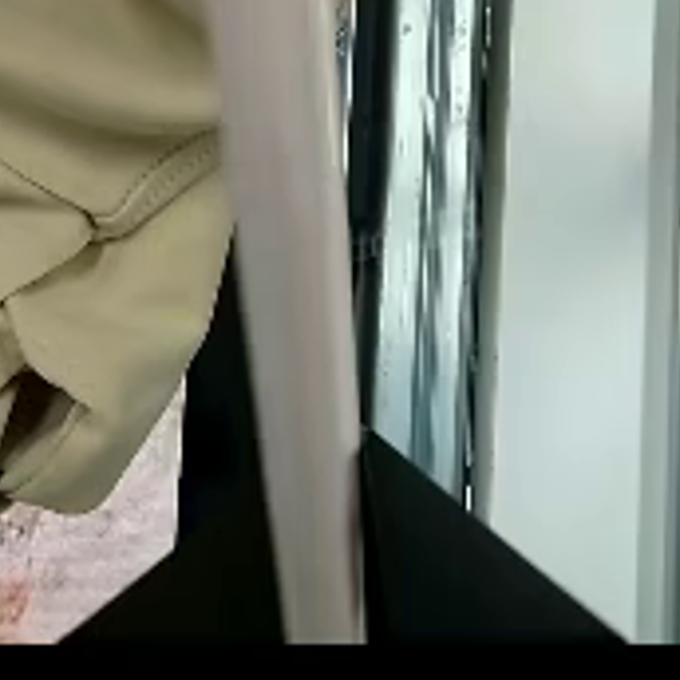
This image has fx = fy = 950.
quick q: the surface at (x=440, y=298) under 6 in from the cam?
no
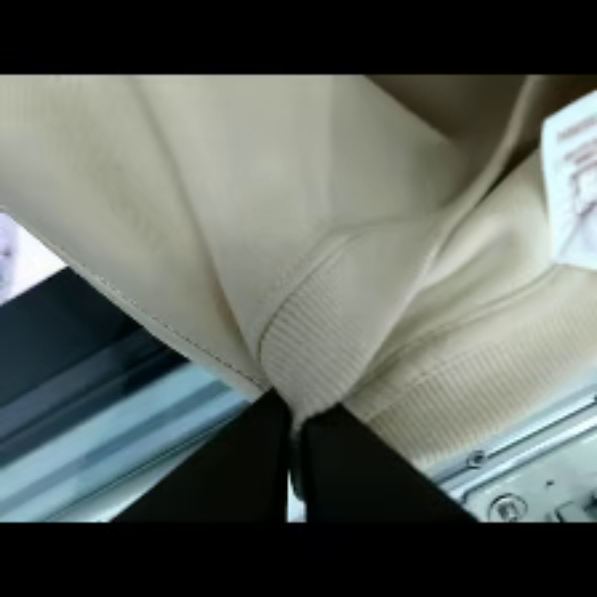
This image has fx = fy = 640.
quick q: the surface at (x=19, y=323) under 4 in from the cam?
no
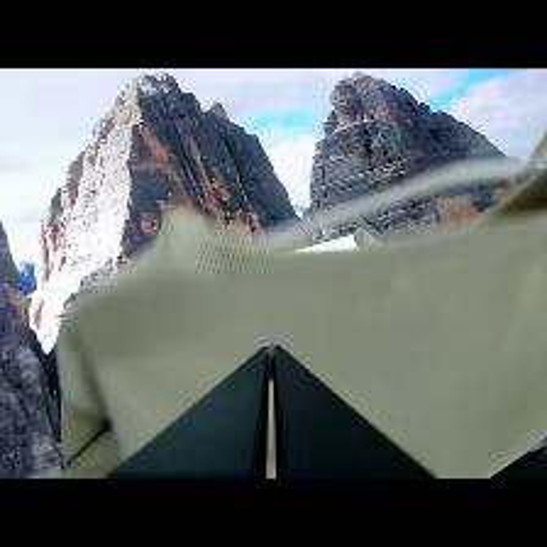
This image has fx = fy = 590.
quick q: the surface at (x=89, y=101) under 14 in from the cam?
no
